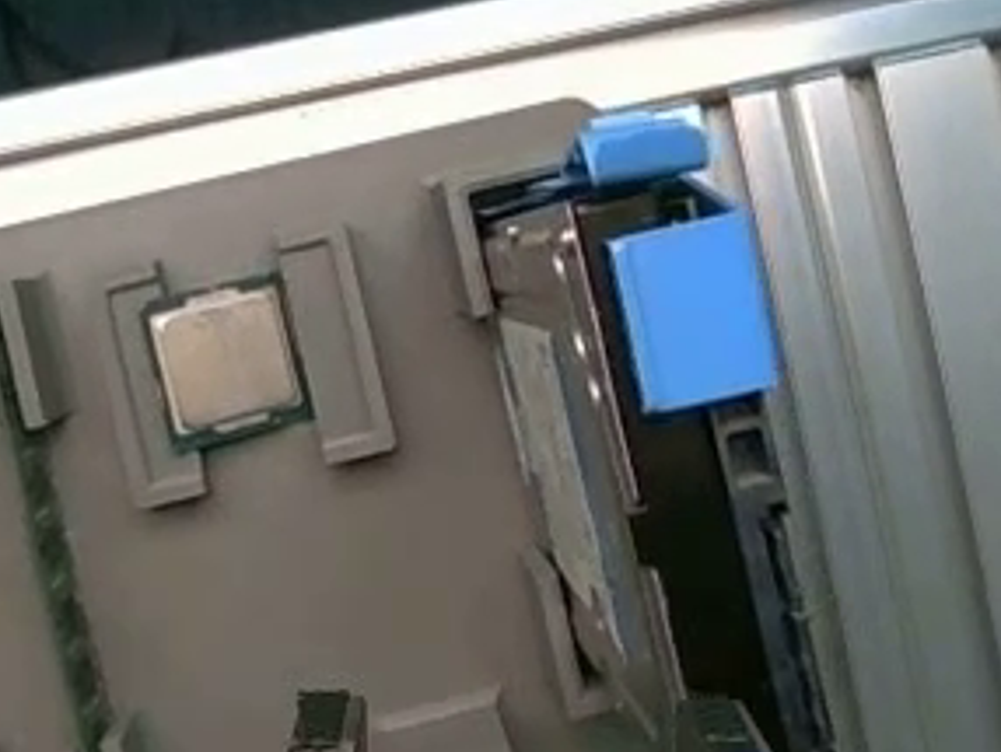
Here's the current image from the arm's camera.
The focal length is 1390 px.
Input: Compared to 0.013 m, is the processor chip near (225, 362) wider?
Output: Yes
